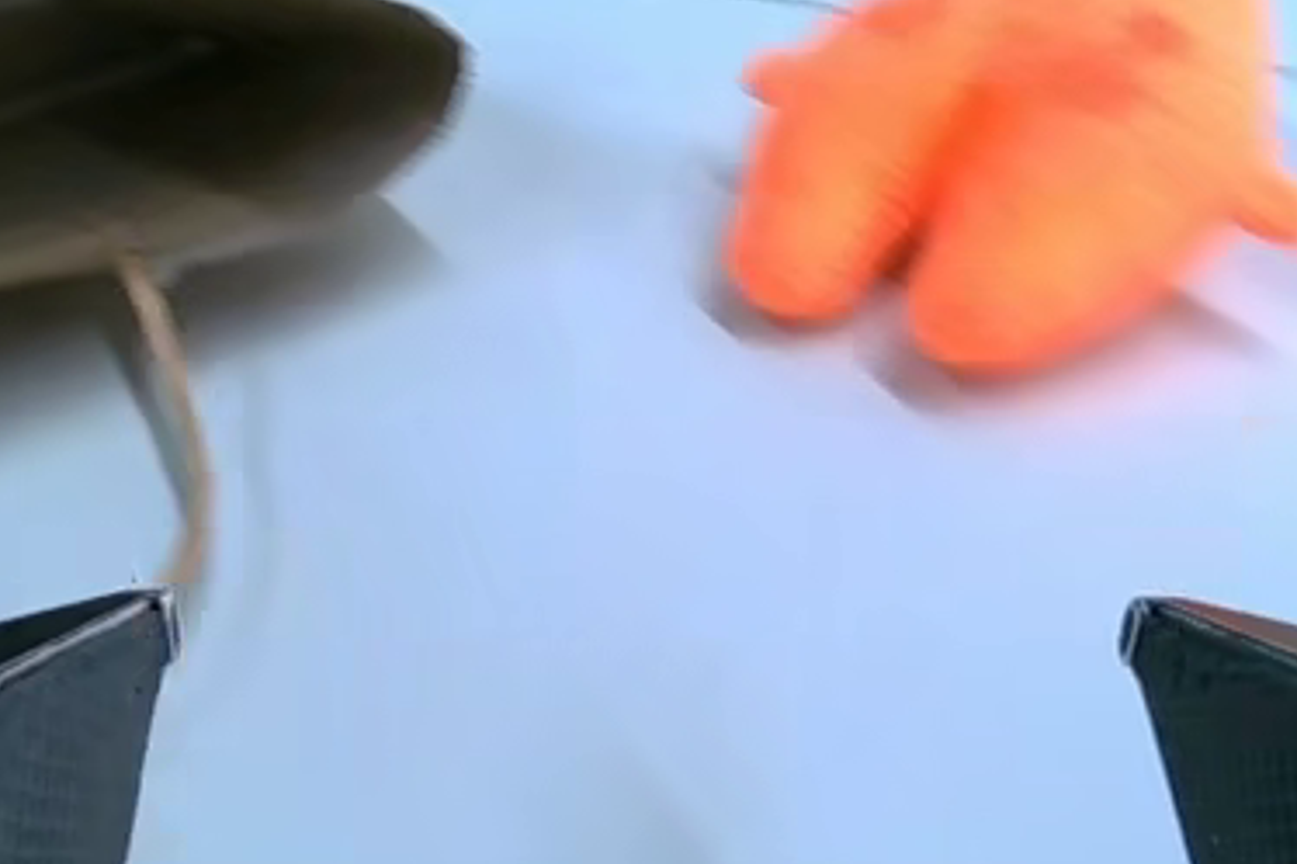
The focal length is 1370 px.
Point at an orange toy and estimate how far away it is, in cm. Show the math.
Position in the image: (1035, 123)
Edge pixels: (733, 271), (1266, 51)
Apparent span = √((1266 − 733)² + (271 − 51)²) = 577 px
Actual span ≈ 9.3 cm
Depth = focal length × actual span / apparent span = 1370 × 9.3 / 577 = 22.1 cm
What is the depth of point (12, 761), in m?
0.07
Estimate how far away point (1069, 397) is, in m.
0.23
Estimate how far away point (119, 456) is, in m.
0.22
